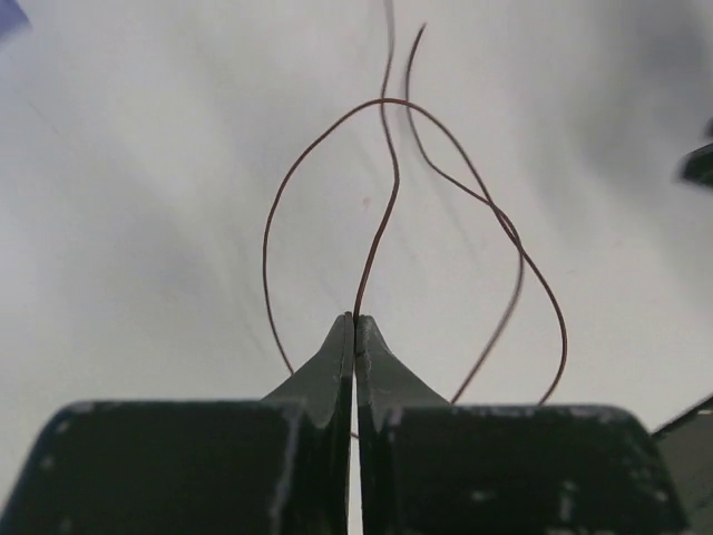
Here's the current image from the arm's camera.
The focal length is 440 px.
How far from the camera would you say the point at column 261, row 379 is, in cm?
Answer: 28.3 centimetres.
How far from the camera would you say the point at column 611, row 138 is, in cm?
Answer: 28.8 centimetres.
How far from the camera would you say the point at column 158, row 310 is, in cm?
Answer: 27.2 centimetres.
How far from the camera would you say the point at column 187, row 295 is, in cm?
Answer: 27.3 centimetres.
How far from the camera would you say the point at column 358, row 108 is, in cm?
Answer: 27.1 centimetres.
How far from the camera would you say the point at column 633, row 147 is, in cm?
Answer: 29.0 centimetres.
